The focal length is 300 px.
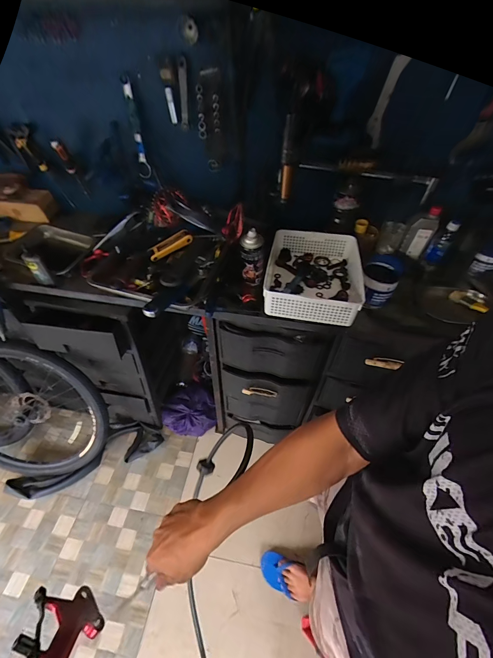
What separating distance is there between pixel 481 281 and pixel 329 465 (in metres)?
0.92

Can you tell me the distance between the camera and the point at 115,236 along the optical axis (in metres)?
0.92

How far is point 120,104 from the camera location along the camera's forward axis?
0.86 metres

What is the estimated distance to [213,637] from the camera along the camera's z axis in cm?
102.5

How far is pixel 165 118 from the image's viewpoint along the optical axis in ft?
2.84

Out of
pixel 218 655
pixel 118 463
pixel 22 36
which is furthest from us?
pixel 118 463

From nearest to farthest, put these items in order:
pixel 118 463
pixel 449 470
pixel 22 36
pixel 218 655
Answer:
pixel 449 470
pixel 22 36
pixel 218 655
pixel 118 463

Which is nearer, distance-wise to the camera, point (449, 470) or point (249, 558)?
point (449, 470)

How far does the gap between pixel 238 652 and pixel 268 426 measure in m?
0.73

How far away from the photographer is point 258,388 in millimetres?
1047

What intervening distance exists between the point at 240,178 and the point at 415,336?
2.125 feet

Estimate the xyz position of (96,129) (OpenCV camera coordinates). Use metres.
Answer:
(-0.461, -0.614, 0.926)

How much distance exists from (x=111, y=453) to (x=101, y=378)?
418 millimetres

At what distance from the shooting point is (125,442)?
4.786 feet

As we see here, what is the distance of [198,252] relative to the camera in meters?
0.88

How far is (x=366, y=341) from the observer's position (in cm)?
81.0

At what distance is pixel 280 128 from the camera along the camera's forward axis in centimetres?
64.7

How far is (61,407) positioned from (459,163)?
1851mm

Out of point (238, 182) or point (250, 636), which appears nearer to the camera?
point (238, 182)

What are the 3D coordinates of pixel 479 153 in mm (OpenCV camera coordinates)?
(613, -461, 792)

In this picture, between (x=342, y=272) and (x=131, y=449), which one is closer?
(x=342, y=272)

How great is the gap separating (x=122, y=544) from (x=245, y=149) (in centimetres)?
148.4

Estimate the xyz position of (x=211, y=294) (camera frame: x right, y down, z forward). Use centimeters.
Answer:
(-10.0, -10.0, 87.1)
